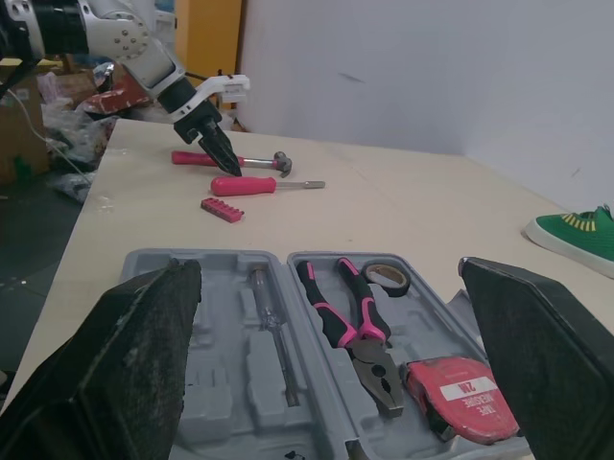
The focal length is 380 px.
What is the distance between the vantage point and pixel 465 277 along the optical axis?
0.100 m

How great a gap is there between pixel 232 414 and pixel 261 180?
1.101 feet

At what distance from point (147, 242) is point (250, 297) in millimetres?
125

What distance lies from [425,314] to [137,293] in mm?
276

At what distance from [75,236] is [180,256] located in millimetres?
112

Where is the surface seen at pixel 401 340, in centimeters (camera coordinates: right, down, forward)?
(6.7, 7.9, 27.0)

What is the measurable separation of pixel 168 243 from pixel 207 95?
237 mm

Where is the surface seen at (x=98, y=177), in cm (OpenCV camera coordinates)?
(-24.4, -6.2, 43.4)

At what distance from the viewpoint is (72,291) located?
27.1 cm

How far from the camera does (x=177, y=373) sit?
7.9cm

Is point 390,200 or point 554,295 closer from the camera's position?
point 554,295

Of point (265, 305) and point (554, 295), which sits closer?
point (554, 295)

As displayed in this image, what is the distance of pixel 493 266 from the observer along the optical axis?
3.43 inches

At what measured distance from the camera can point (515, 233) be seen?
1.876ft

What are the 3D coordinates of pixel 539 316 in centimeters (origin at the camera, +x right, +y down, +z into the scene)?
(4.2, 1.6, 6.8)

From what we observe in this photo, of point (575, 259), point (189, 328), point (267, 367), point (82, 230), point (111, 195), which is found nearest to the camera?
point (189, 328)

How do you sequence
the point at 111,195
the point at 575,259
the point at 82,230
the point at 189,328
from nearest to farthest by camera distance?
the point at 189,328 → the point at 82,230 → the point at 111,195 → the point at 575,259

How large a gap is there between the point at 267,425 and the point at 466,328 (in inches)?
7.02

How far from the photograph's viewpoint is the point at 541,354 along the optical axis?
0.221 feet

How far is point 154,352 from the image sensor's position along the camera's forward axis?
0.068 m

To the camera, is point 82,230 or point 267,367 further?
point 82,230

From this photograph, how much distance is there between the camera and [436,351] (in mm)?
268

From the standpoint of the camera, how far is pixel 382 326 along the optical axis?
0.888 ft
